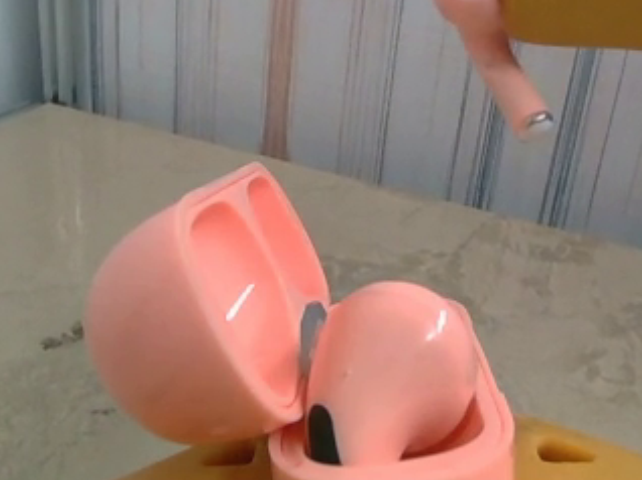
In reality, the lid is 21 mm wide.
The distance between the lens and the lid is 66 mm.
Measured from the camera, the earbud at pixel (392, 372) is 67 mm away.
